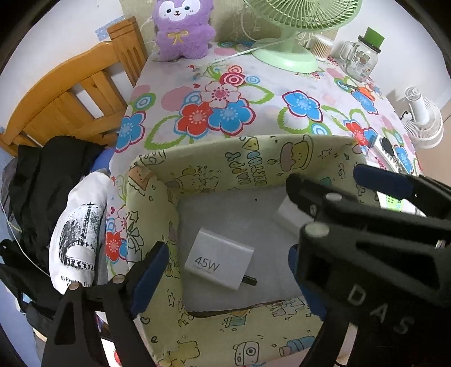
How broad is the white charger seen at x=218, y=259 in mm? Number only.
55

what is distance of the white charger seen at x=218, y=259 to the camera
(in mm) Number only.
153

